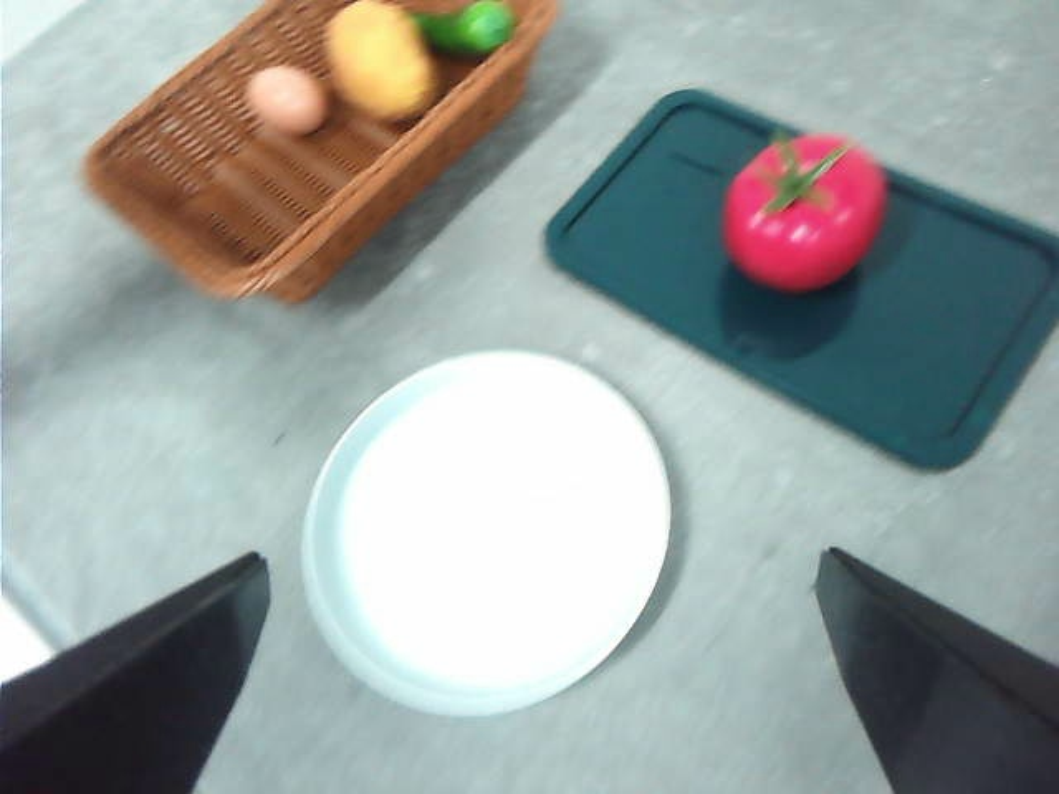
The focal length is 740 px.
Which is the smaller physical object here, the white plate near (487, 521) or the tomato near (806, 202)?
The tomato.
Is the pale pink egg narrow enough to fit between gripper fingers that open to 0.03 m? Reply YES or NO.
NO.
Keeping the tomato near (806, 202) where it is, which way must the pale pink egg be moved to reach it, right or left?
Right.
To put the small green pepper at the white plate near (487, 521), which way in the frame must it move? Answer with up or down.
Down.
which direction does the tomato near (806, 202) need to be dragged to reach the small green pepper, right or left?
Left.
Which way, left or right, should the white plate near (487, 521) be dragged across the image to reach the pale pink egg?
Left.
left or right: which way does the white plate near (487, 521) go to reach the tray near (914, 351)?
Right.
